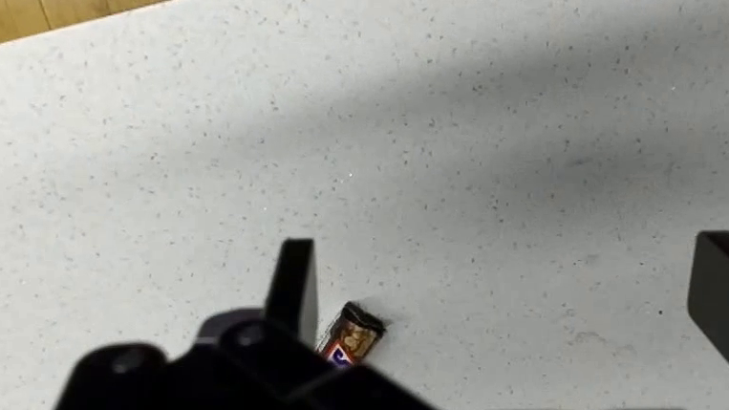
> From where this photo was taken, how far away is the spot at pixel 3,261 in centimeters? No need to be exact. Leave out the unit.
48
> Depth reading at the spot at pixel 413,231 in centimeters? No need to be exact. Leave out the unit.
47
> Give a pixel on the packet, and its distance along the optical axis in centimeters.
353,335, 47 centimetres
